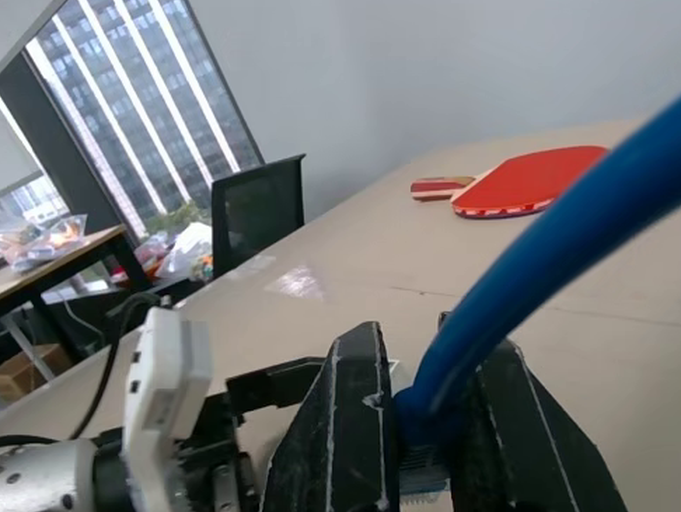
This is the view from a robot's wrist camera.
(1) The spot at pixel <450, 443> further away than the spot at pixel <27, 487>? Answer yes or no.
Solution: No.
(2) the spot at pixel <659, 396> further from lens than the spot at pixel <335, 385>
Answer yes or no.
Solution: Yes.
(3) As seen in the photo, which lies farther from the camera: the spot at pixel <157, 337> or the spot at pixel <634, 347>?
Solution: The spot at pixel <634, 347>.
(4) What is the depth value of the spot at pixel <48, 250>?
Solution: Approx. 147.9 cm.
(5) Please give distance of the spot at pixel <659, 396> from the spot at pixel <48, 250>.
Solution: Approx. 154.3 cm.
